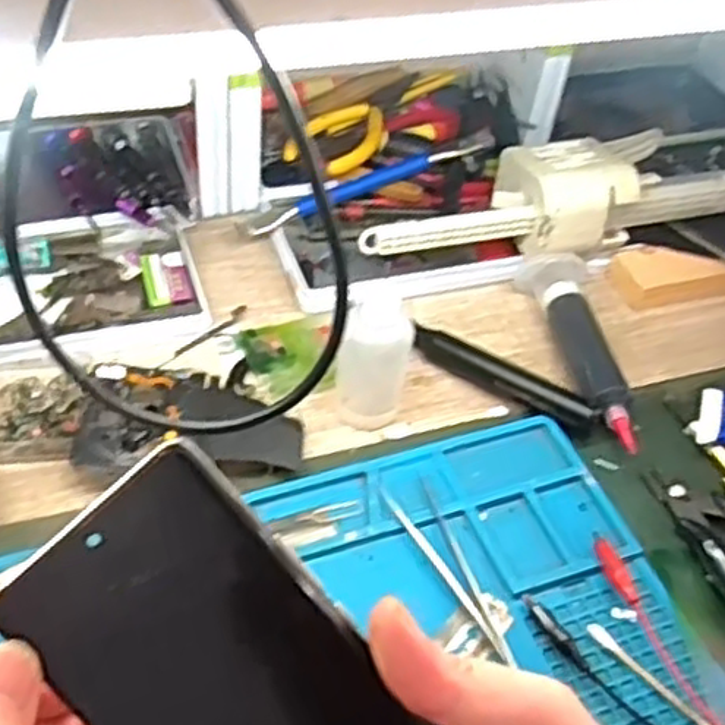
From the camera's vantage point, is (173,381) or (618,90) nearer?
(173,381)

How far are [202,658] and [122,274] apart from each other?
12.24 inches

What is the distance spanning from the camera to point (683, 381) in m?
0.521

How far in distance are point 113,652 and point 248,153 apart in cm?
36.3

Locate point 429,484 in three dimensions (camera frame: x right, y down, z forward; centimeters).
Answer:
(3.2, 5.8, 44.4)

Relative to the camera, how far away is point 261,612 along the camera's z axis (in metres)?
0.265

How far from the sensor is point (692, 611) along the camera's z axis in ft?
1.381

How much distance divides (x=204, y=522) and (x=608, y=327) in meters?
0.357

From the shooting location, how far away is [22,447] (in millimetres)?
437

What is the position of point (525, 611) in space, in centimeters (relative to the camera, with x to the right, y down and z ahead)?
(7.1, 10.9, 40.5)

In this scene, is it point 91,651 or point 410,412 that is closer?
point 91,651

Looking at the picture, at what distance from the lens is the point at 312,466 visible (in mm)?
450

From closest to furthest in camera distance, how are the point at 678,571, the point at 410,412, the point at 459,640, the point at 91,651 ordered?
the point at 91,651 < the point at 459,640 < the point at 678,571 < the point at 410,412

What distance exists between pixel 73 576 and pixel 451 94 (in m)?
0.512

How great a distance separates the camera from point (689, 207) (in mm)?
563

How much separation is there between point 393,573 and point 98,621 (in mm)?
187

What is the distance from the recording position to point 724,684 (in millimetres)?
392

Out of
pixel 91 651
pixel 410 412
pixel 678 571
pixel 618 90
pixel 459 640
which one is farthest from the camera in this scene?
pixel 618 90

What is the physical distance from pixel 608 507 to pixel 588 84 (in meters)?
0.397

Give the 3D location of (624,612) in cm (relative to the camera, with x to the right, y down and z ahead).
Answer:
(11.6, 11.1, 41.1)

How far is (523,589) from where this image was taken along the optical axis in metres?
0.411

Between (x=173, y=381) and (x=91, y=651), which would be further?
(x=173, y=381)

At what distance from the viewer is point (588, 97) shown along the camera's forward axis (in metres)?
0.723
